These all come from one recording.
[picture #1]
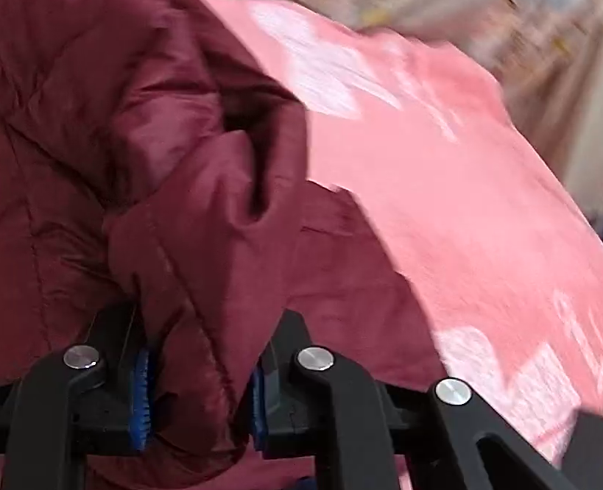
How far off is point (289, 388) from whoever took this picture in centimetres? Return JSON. {"result_cm": 8.1}
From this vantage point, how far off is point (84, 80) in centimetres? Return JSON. {"result_cm": 9.6}
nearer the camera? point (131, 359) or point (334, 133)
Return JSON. {"result": "point (131, 359)"}
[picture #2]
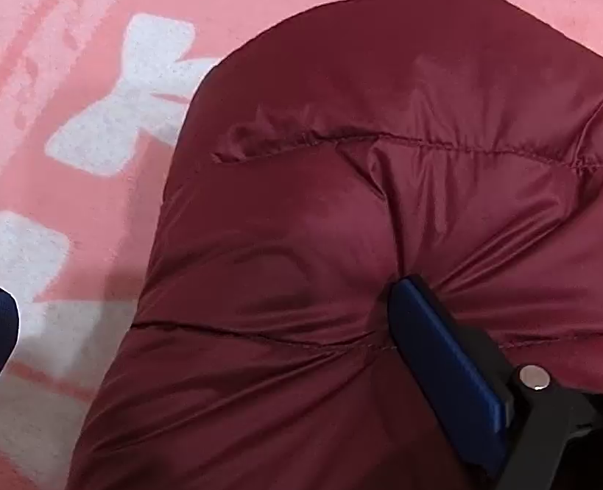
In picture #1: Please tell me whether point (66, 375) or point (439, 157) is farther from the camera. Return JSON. {"result": "point (439, 157)"}
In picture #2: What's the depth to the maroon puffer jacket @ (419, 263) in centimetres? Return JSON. {"result_cm": 11.4}
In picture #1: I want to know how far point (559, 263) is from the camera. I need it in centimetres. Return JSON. {"result_cm": 62.8}
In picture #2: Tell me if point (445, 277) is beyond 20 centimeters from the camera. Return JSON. {"result": false}
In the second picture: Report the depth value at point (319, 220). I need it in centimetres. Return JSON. {"result_cm": 10.7}
